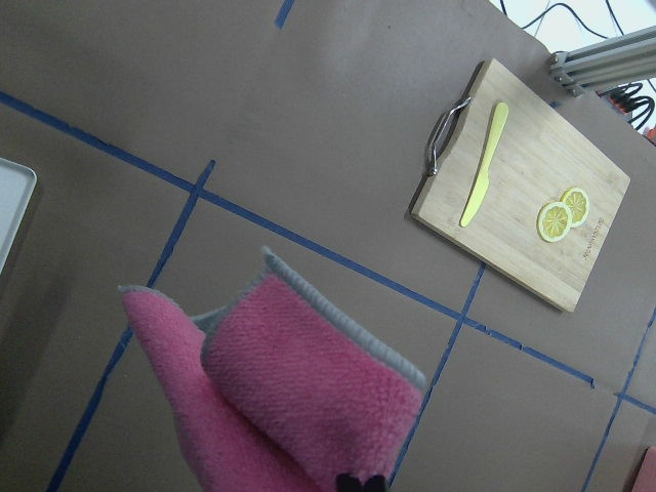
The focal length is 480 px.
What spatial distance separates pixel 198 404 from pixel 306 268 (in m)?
0.378

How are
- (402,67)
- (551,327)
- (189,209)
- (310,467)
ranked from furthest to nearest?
(551,327)
(402,67)
(189,209)
(310,467)

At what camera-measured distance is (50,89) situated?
452mm

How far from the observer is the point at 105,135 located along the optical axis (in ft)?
1.555

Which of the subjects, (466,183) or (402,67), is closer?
(402,67)

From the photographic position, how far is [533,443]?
755 millimetres

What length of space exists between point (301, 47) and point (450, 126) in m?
0.219

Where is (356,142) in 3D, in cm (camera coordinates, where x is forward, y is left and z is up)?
(58.1, -3.4, 12.9)

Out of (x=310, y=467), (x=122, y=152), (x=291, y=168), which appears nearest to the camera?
(x=310, y=467)

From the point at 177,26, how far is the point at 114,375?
0.369m

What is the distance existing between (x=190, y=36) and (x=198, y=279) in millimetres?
256

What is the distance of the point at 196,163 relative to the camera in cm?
51.1

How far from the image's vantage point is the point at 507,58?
654 millimetres

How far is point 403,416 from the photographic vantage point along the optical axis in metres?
0.165

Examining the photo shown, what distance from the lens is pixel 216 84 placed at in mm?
510

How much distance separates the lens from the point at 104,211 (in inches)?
18.94

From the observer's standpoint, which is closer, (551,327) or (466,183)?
(466,183)

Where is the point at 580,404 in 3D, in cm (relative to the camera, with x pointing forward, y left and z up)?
(78.8, -41.8, -25.8)

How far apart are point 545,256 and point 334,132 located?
0.372 meters

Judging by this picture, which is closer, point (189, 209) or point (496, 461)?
point (189, 209)

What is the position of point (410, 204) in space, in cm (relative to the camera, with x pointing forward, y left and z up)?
(62.0, -10.7, 5.8)

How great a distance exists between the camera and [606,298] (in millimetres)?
786

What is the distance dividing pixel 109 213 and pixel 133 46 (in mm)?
169
